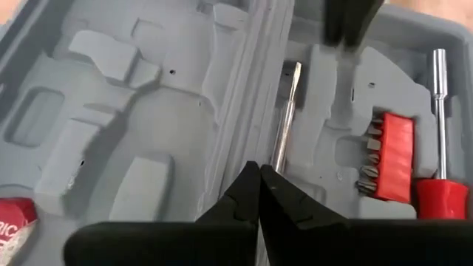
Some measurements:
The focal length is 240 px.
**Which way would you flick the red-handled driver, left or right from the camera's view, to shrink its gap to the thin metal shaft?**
Left.

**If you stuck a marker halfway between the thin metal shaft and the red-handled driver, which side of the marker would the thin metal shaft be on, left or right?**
Left.

